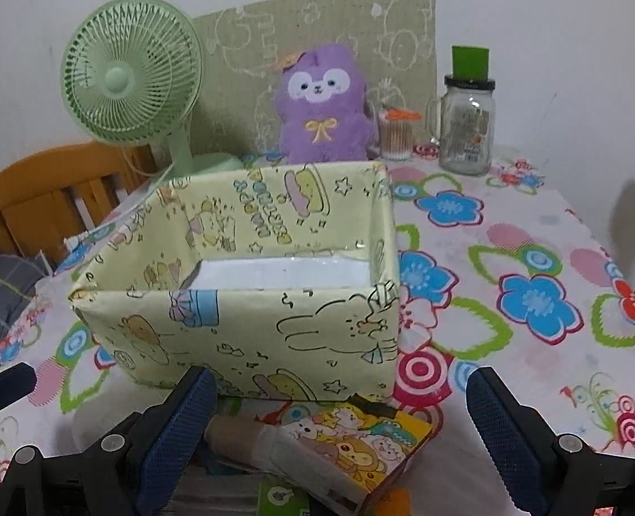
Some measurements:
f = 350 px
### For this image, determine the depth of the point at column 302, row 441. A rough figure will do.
~0.13 m

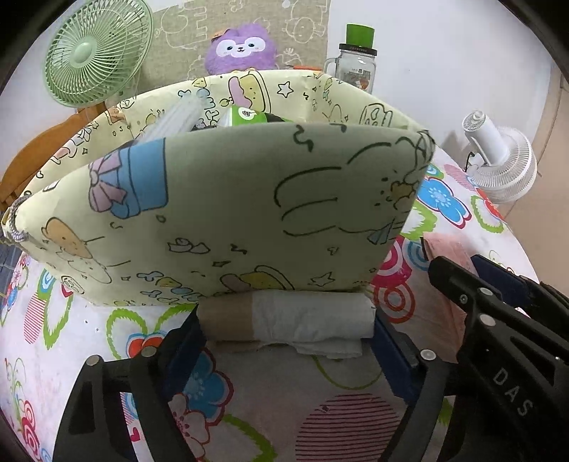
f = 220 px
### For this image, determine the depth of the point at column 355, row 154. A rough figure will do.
~0.05 m

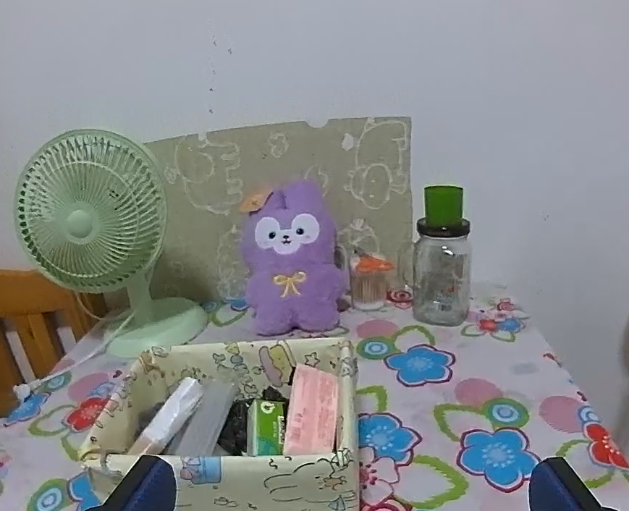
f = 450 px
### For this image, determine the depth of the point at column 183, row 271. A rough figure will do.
~0.76 m

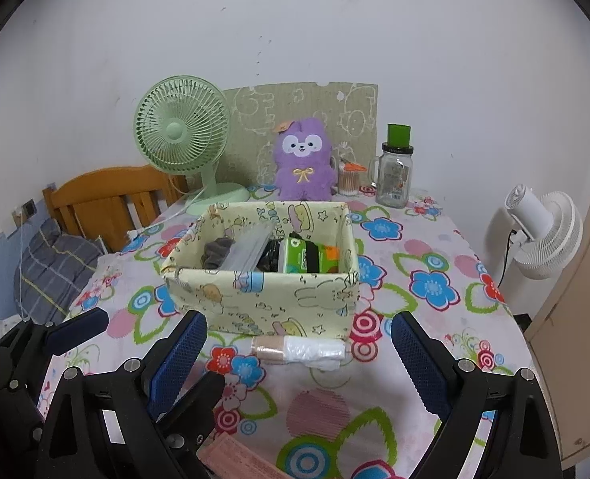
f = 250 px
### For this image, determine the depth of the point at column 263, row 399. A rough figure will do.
~0.20 m

